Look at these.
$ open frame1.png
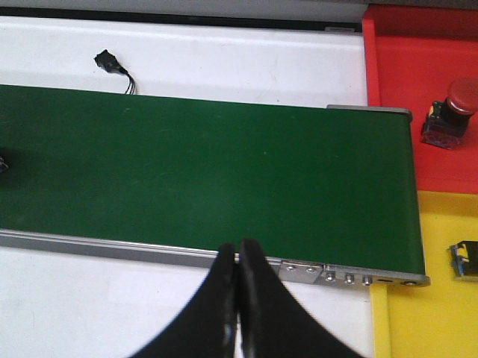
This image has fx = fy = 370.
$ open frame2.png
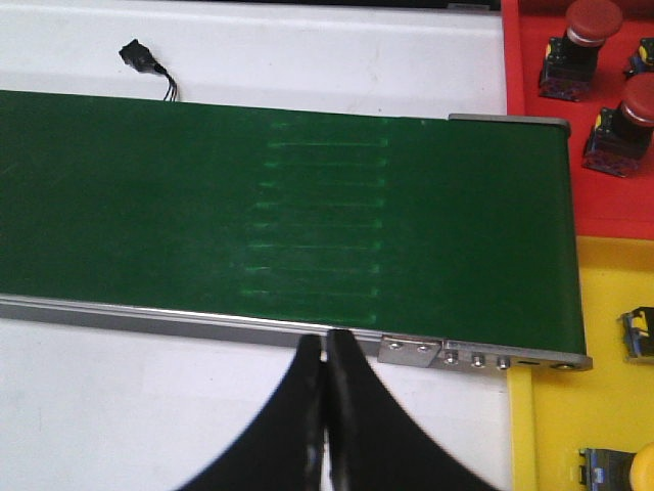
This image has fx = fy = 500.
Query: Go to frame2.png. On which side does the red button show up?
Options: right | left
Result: right
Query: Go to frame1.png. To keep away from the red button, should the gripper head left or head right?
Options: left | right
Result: left
